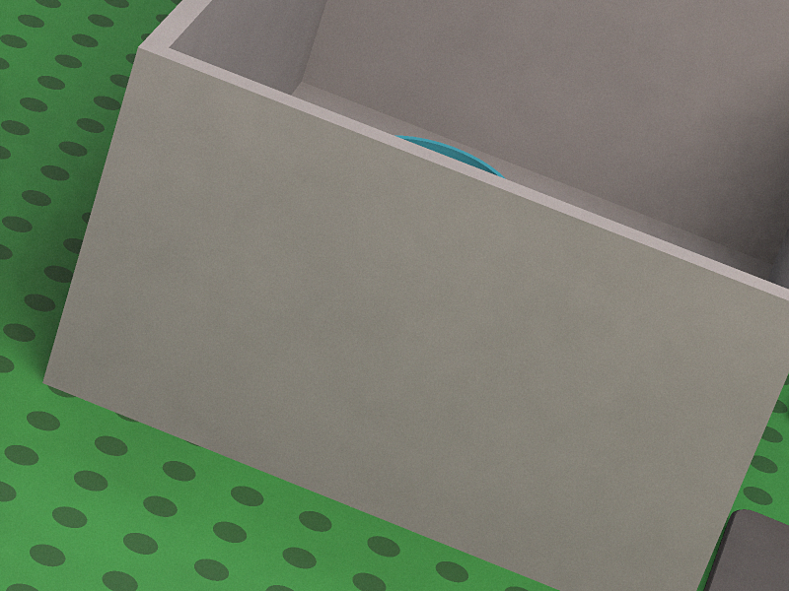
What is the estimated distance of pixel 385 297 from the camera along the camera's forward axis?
1276 millimetres

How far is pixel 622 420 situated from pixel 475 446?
6.6cm

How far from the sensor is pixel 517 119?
165.3cm

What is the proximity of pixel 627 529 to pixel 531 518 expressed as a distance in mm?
42

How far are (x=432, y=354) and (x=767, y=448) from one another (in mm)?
263

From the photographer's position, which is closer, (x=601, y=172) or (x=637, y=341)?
(x=637, y=341)

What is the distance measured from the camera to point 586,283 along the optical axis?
1.25 m

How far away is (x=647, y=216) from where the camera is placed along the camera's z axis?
1.66 metres

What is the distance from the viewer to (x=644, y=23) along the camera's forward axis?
5.290ft

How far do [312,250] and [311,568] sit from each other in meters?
0.13

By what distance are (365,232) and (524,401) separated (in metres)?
0.10

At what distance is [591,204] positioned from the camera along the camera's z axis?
5.413 ft

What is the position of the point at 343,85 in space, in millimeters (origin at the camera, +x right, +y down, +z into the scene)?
(-28, -117, 1670)

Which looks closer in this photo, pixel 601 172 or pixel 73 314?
pixel 73 314

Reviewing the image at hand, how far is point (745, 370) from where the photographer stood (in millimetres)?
1249

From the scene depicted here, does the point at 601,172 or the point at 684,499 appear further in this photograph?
the point at 601,172

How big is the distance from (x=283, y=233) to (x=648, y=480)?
0.613ft

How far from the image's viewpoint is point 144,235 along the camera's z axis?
50.84 inches

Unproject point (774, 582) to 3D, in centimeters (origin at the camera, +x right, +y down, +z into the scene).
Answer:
(17.1, 12.9, 135.6)

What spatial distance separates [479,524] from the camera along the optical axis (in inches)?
51.58

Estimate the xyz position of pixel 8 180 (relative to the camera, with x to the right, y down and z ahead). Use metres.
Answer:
(-0.190, -0.057, 1.484)
